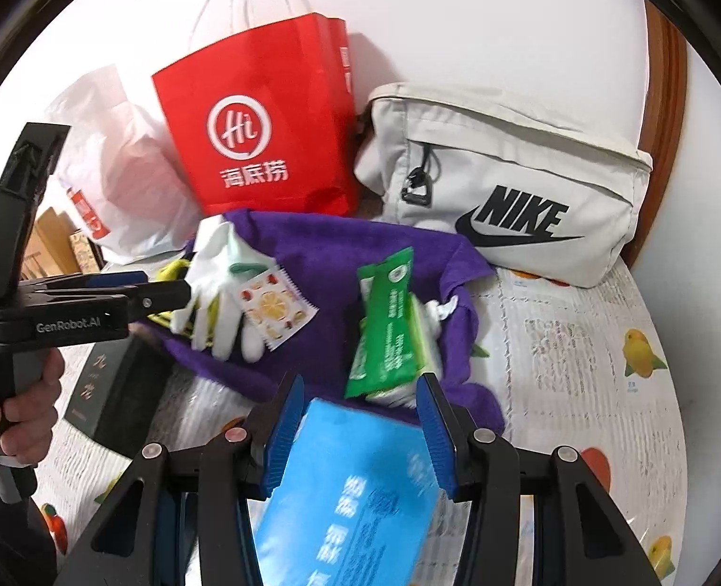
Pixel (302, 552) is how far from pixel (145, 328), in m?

0.228 m.

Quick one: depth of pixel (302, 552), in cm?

10.0 cm.

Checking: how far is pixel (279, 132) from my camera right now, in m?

0.284 m.

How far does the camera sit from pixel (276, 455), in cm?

7.3 cm.

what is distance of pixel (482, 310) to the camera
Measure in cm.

26.5 cm.

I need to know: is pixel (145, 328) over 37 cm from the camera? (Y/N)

N.

